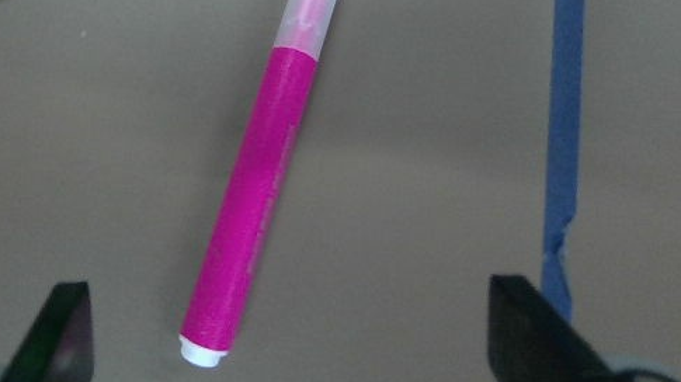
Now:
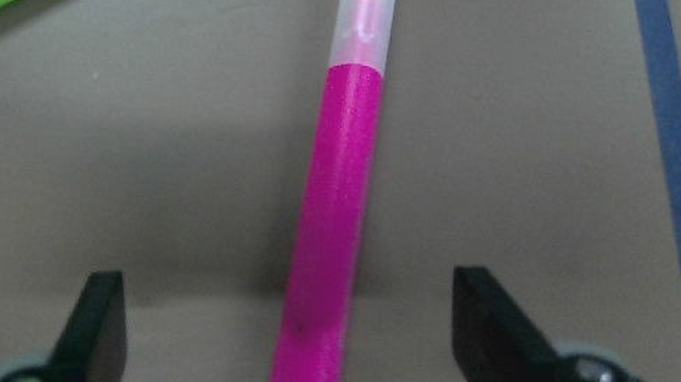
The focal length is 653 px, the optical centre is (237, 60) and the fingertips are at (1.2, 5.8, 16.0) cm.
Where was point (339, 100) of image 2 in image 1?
[274, 78]
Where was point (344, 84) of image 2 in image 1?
[281, 66]
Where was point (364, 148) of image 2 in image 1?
[290, 119]
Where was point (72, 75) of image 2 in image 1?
[65, 32]
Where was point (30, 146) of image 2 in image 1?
[27, 88]
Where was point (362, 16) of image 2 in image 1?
[306, 7]
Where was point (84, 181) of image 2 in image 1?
[68, 120]
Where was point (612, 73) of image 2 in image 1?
[520, 75]
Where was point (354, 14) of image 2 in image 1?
[299, 5]
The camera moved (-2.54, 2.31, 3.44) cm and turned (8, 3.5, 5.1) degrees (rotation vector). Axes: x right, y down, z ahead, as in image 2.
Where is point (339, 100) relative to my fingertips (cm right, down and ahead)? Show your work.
Same point in image 1: (274, 78)
Lens distortion: small
Without the rotation = (274, 78) rotated by (-8, -3.5, -5.1) degrees = (240, 168)
Disparity in x = 240 - 339 = -99 px
Pixels from centre = 240 - 237 = 3 px
Depth = (focal length * move right - pixels from centre * move ahead) / disparity = (653 * (-2.54) - 3 * 3.44) / (-99) = (-1658.62 - 10.32) / (-99) = -1668.94 / (-99) = 16.9 cm
Right of the camera = (x - centre x) * depth / focal length = (339 - 237) * 16.9 / 653 = 2.6 cm
Down from the camera = (y - centre y) * depth / focal length = (100 - 60) * 16.9 / 653 = 1.0 cm
From the fingertips = (right, down, depth) - fingertips = (2.6, 1.0, 16.9) - (1.2, 5.8, 16.0) = (1.4, -4.8, 0.9) cm
Between the fingers? no
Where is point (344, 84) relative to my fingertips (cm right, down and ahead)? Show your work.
Same point in image 1: (281, 66)
Lens distortion: small
Without the rotation = (281, 66) rotated by (-8, -3.5, -5.1) degrees = (246, 155)
Disparity in x = 246 - 344 = -98 px
Pixels from centre = 246 - 237 = 9 px
Depth = (focal length * move right - pixels from centre * move ahead) / disparity = (653 * (-2.54) - 9 * 3.44) / (-98) = (-1658.62 - 30.96) / (-98) = -1689.58 / (-98) = 17.2 cm
Right of the camera = (x - centre x) * depth / focal length = (344 - 237) * 17.2 / 653 = 2.8 cm
Down from the camera = (y - centre y) * depth / focal length = (84 - 60) * 17.2 / 653 = 0.6 cm
From the fingertips = (right, down, depth) - fingertips = (2.8, 0.6, 17.2) - (1.2, 5.8, 16.0) = (1.6, -5.2, 1.2) cm
Between the fingers? no
